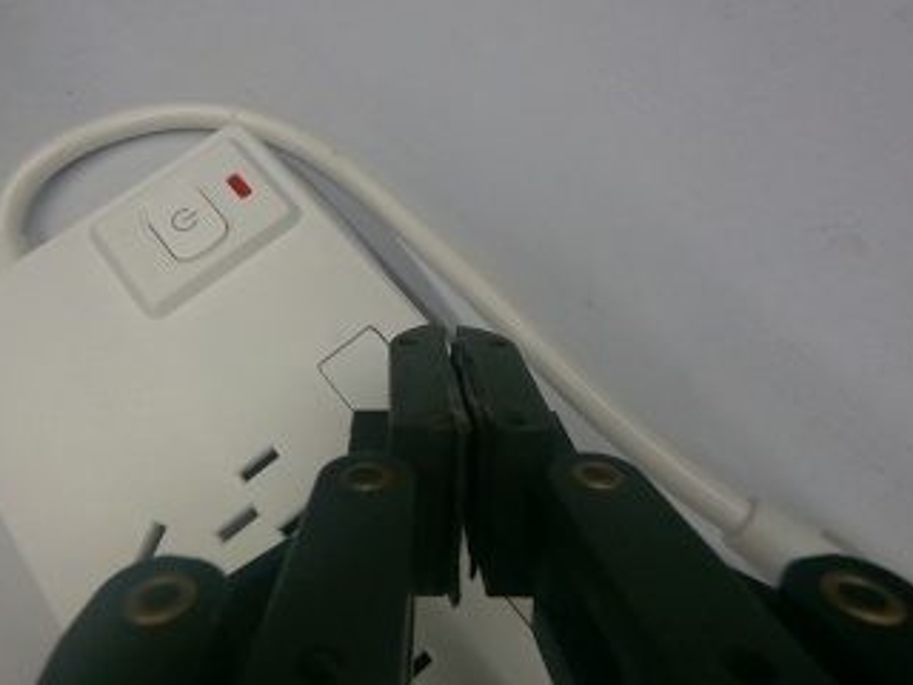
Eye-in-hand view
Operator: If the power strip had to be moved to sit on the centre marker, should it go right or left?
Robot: right
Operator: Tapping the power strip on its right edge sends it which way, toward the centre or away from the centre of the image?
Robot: away from the centre
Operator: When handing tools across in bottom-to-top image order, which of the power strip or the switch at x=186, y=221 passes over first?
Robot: the power strip
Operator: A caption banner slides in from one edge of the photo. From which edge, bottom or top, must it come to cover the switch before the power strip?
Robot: top
